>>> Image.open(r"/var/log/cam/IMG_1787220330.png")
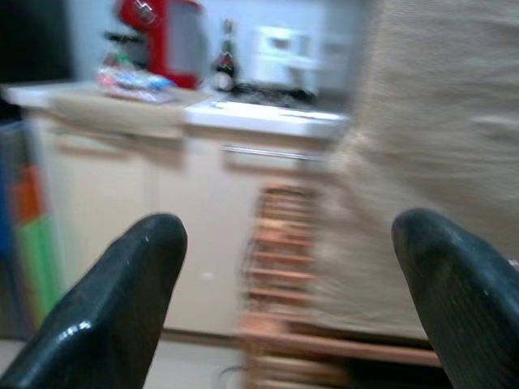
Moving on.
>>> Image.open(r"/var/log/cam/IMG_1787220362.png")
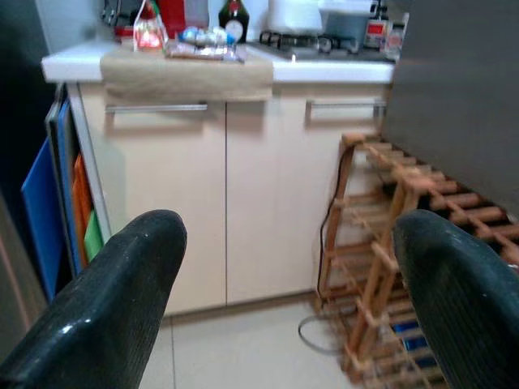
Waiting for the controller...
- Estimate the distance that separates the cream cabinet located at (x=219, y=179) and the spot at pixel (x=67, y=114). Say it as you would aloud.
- thirty-four centimetres
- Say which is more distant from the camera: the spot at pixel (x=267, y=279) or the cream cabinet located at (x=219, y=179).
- the spot at pixel (x=267, y=279)
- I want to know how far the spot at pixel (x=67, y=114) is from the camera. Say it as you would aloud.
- sixty-one centimetres
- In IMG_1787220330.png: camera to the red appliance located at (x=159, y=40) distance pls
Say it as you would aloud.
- ninety-five centimetres
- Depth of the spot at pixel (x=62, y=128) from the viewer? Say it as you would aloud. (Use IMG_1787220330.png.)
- eighty-two centimetres
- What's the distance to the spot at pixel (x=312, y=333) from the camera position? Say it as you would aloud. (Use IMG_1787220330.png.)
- thirty-eight centimetres
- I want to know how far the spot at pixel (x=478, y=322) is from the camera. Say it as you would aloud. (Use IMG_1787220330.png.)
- six centimetres
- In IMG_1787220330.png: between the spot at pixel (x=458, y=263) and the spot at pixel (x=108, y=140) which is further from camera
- the spot at pixel (x=108, y=140)
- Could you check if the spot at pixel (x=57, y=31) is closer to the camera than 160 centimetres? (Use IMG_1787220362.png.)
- yes
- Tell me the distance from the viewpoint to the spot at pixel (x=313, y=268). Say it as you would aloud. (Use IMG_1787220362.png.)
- one hundred four centimetres
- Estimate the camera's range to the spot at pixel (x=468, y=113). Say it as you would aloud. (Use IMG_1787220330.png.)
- twenty-five centimetres
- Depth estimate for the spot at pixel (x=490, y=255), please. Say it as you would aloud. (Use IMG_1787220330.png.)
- seven centimetres
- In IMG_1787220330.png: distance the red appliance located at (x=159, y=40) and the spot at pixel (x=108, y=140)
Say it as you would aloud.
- thirty-five centimetres
